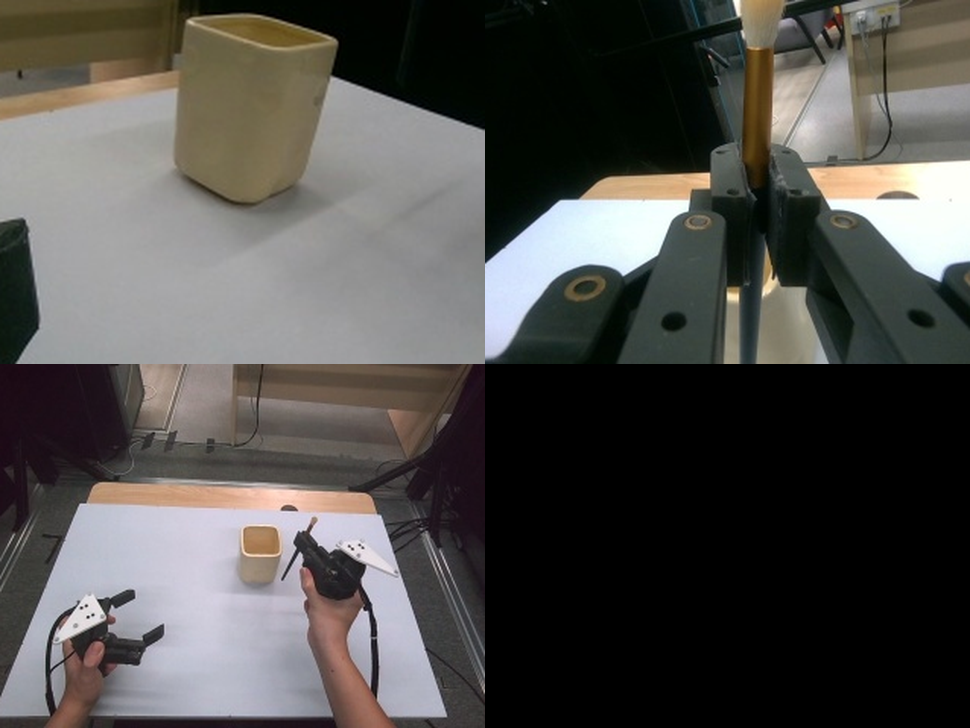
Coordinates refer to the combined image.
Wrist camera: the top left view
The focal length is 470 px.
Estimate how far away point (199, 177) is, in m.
0.339
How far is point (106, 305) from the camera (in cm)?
24.0
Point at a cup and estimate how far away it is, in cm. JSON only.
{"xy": [253, 104], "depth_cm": 28.7}
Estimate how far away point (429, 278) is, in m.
0.294
